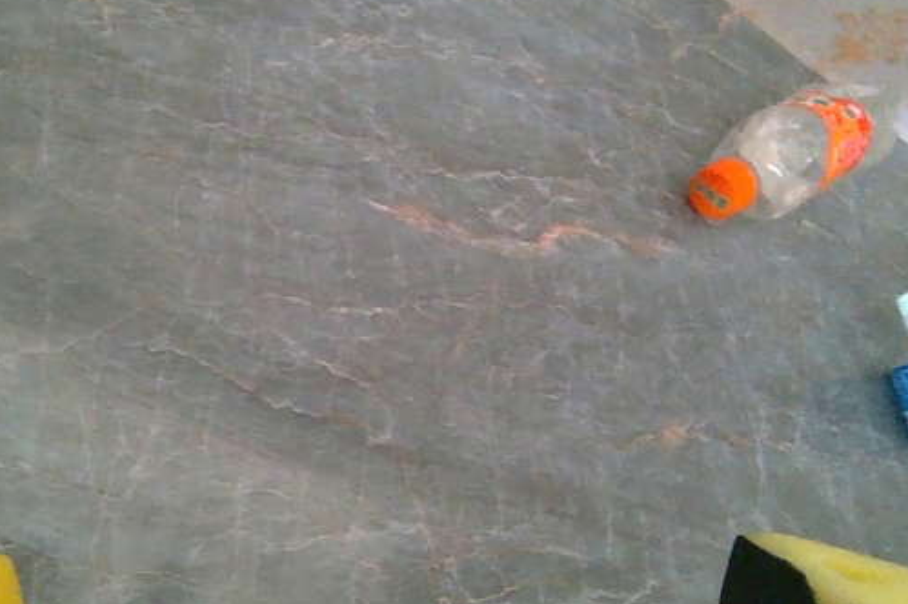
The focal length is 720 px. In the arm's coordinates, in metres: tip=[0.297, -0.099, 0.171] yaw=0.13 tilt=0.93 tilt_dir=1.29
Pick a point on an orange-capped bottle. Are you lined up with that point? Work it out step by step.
Orange-capped bottle: at (825, 133)
Going straight down, the gripper lands at: (141, 584)
Gap right in the picture ≈ 0.338 m
Gap up in the picture ≈ 0.233 m
Picture right, in the arm's axes = (cos(yaw), sin(yaw)) = (cos(0.13), sin(0.13)) = (0.992, 0.130)
Picture up, in the arm's axes = (-sin(yaw), cos(yaw)) = (-0.130, 0.992)
Move = gap right × picture right + gap up × picture up = 0.338 × (0.992, 0.130) + 0.233 × (-0.130, 0.992) = (0.305, 0.275) m
Goal = tip + move = (0.297, -0.099) + (0.305, 0.275) = (0.602, 0.176) m
Distance to move = √(0.305² + 0.275²) = 0.411 m
Lined up (within 0.02 m)? 0.411 ≥ 0.02, so no
